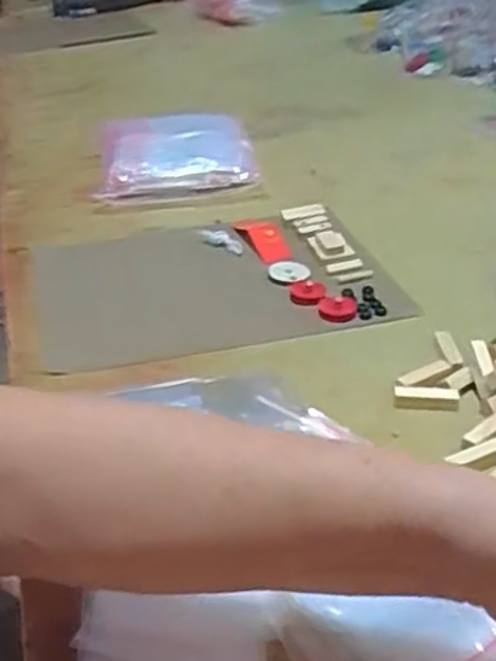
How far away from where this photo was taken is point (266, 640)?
1.216ft

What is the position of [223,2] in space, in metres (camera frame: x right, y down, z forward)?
(-0.053, -0.654, 1.614)

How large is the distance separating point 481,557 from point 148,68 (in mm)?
1267

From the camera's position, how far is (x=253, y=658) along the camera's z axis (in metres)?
0.362

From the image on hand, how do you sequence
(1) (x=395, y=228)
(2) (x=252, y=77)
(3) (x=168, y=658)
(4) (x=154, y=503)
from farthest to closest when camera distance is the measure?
(2) (x=252, y=77) → (1) (x=395, y=228) → (3) (x=168, y=658) → (4) (x=154, y=503)

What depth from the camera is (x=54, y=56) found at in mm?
1437

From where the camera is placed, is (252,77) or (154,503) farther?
(252,77)

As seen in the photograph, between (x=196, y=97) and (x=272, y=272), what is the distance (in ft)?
2.043

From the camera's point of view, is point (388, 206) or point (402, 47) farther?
point (402, 47)

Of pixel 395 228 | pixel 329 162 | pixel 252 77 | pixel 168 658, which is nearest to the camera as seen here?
pixel 168 658

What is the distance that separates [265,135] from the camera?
0.973 meters

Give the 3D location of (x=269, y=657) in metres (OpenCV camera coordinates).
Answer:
(0.009, 0.153, 0.365)

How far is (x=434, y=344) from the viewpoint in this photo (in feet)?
1.897

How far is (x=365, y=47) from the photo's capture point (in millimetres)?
1363

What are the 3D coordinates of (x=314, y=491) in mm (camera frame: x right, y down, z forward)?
(25, 61, 300)

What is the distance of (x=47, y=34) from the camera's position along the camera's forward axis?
165.1 cm

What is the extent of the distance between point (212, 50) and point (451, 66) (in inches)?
15.56

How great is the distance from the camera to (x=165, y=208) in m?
0.825

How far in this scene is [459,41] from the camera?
4.080 ft

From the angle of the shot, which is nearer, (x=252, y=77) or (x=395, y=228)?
(x=395, y=228)

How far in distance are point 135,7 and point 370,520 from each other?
1.773 m

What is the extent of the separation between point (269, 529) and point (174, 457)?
0.047 meters

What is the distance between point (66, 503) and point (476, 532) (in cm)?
15.7
